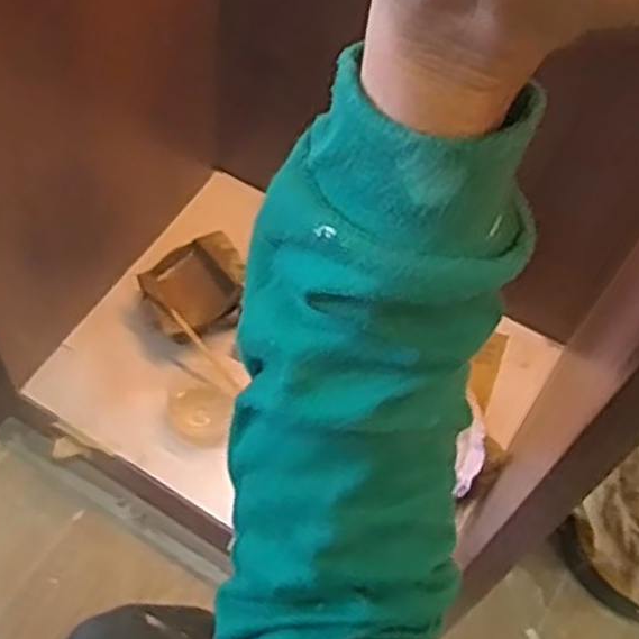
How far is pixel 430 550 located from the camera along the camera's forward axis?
0.30 m

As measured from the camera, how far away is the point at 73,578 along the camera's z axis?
0.75 m

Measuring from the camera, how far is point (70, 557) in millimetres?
761

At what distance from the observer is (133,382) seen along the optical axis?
793 millimetres

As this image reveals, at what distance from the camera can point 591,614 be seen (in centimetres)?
80.9

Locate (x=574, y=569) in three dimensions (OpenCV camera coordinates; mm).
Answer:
(242, 243, 835)

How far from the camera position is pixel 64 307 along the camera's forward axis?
79.6 cm

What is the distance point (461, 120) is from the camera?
208 mm

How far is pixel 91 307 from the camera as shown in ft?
2.70

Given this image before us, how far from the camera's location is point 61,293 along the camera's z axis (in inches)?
30.75

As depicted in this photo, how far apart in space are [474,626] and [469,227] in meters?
0.63

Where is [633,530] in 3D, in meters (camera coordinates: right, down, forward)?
(0.230, 0.158, 0.648)

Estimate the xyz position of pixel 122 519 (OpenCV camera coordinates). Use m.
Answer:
(-0.185, 0.188, 0.777)

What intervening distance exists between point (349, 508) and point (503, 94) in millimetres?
143
